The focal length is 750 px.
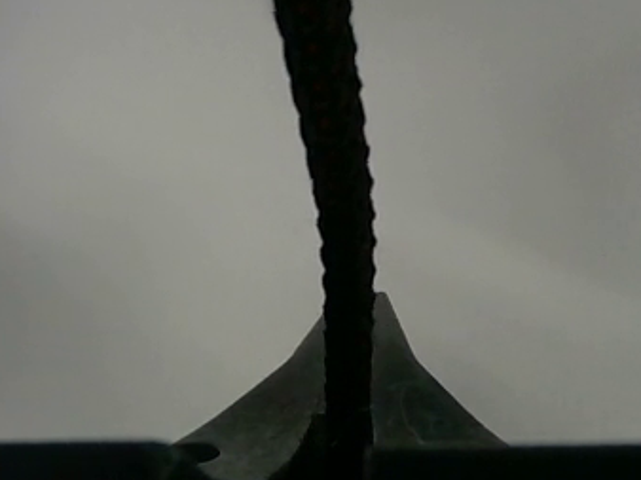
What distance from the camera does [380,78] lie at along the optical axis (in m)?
0.284

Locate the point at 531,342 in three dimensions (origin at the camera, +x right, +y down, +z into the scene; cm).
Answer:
(7.1, 3.4, 24.7)

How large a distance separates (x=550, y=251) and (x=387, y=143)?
0.244ft

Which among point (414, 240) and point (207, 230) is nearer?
point (414, 240)

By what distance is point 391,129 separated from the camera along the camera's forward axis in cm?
28.0

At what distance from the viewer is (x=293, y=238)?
0.302m

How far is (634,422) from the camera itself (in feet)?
0.748

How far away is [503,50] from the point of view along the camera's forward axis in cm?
25.8

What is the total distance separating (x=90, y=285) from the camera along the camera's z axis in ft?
1.191

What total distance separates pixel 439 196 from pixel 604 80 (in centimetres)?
6.9

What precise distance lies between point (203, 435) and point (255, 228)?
0.229 metres

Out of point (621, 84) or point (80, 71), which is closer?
point (621, 84)

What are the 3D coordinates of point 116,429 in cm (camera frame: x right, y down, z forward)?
(-9.1, 8.5, 34.9)

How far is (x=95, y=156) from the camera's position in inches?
14.43

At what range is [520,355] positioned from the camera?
0.249 metres

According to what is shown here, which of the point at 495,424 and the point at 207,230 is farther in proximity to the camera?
the point at 207,230

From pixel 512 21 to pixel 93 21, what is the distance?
215 millimetres
